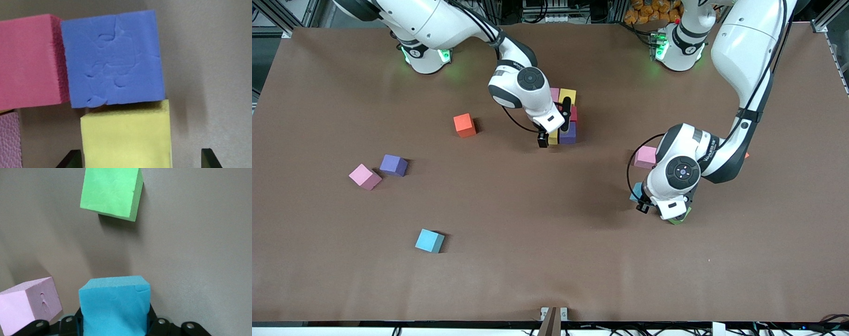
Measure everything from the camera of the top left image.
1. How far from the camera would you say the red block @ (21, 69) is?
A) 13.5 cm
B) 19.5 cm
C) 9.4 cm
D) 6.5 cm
A
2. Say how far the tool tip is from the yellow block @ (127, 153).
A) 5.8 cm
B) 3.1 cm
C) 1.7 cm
B
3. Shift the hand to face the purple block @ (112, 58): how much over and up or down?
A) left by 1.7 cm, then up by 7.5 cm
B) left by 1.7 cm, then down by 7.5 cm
A
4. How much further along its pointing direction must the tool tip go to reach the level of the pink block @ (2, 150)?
1.3 cm
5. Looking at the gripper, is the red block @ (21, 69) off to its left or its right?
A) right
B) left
B
